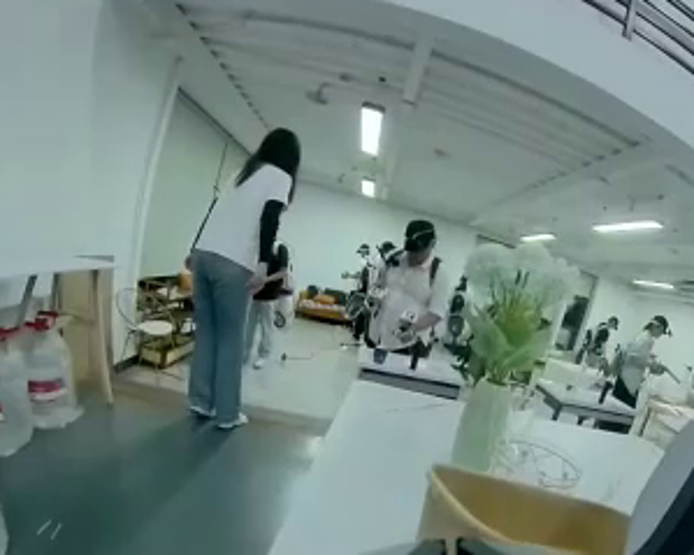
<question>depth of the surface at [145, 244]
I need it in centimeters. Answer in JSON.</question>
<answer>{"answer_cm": 349.5}</answer>
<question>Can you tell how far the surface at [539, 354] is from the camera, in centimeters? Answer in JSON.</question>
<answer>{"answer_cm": 34.6}</answer>
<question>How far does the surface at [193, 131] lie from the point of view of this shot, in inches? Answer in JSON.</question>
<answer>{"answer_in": 154.9}</answer>
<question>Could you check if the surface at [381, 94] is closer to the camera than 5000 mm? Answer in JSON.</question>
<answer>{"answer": true}</answer>
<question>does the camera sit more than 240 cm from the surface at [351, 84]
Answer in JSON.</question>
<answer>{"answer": true}</answer>
